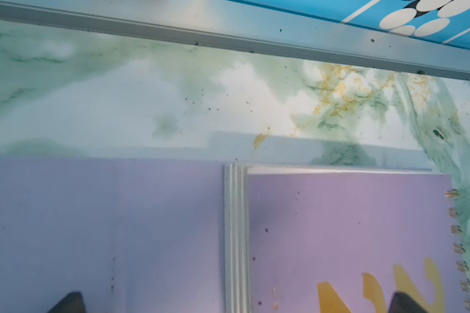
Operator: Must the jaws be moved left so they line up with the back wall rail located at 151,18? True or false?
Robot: True.
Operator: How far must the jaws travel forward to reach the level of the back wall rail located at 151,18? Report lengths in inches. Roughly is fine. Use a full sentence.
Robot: The back wall rail located at 151,18 lies ahead of the gripper tips, along the gripper axis, by 4 in.
